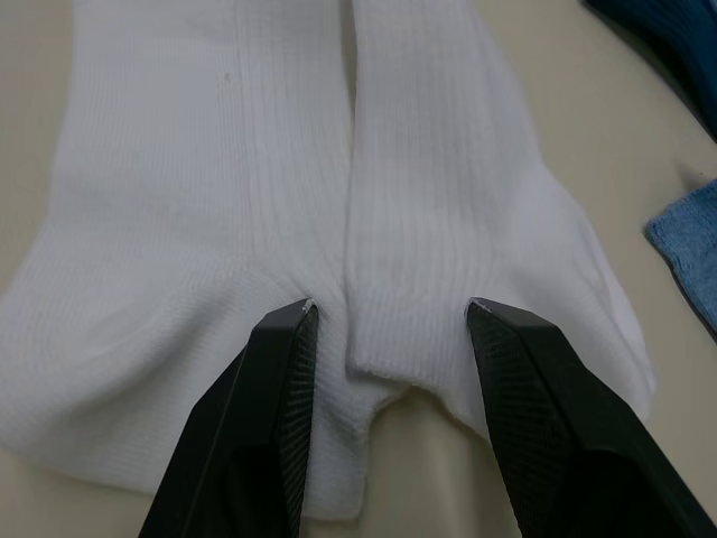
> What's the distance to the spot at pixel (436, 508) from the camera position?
9.4 centimetres
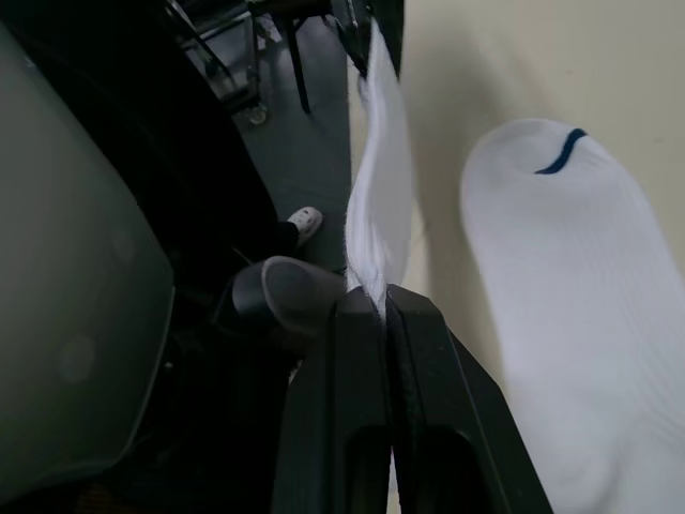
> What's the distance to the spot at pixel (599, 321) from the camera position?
17.0 centimetres
